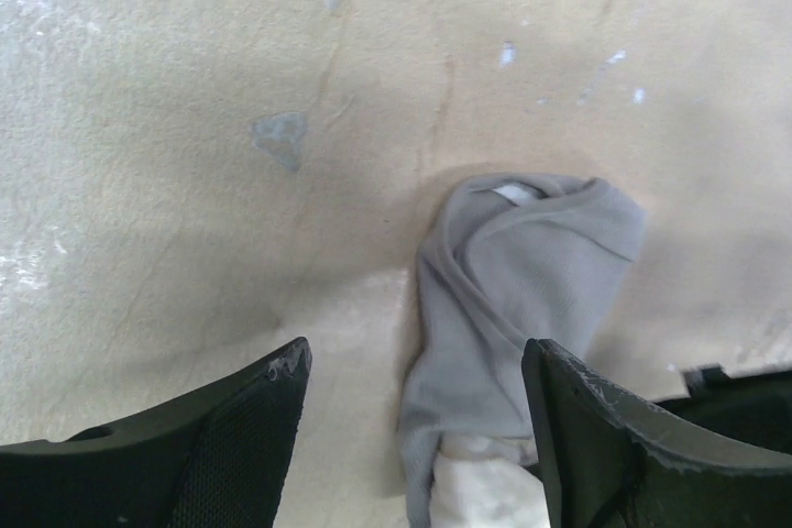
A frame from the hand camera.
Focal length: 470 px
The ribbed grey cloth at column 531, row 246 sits 0.067 metres from the gripper's fingertips.
